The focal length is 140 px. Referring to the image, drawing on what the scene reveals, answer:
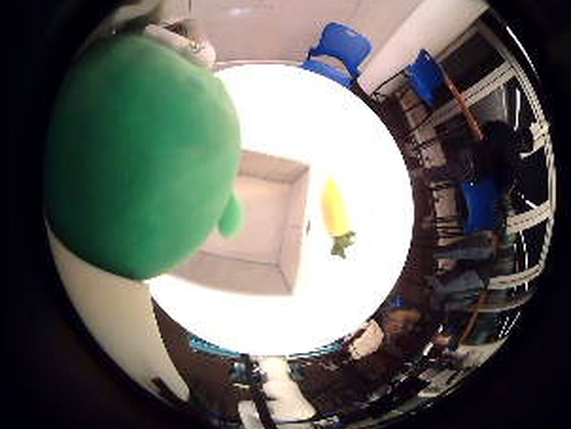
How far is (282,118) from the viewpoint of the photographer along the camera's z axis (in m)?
0.386

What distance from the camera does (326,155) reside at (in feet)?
1.347

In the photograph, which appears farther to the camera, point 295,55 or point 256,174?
point 295,55

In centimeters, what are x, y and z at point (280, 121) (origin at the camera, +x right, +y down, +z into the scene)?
(-2.0, -29.1, 38.5)

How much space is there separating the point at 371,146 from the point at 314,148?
251 mm

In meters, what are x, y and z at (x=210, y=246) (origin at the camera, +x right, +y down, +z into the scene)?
(-0.187, 0.087, 0.340)

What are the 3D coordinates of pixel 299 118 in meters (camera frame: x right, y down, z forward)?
(0.043, -0.319, 0.397)

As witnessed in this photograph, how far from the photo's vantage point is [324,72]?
753 millimetres

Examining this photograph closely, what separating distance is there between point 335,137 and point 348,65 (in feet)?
3.579

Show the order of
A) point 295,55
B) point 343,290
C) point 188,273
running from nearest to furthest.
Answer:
point 188,273, point 343,290, point 295,55

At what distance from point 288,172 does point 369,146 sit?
39.0cm

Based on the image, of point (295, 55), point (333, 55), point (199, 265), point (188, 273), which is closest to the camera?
point (188, 273)

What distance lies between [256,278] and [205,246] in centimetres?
16.6

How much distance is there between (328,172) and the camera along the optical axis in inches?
16.17

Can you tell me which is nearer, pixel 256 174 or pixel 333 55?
pixel 256 174

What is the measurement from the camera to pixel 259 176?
1.137 ft

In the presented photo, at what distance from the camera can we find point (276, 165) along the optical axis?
0.845ft

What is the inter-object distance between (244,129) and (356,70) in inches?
49.04

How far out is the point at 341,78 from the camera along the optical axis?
0.785 metres

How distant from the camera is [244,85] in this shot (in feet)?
1.186

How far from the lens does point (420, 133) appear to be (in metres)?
1.449

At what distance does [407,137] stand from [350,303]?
2548 millimetres

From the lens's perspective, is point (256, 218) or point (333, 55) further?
point (333, 55)
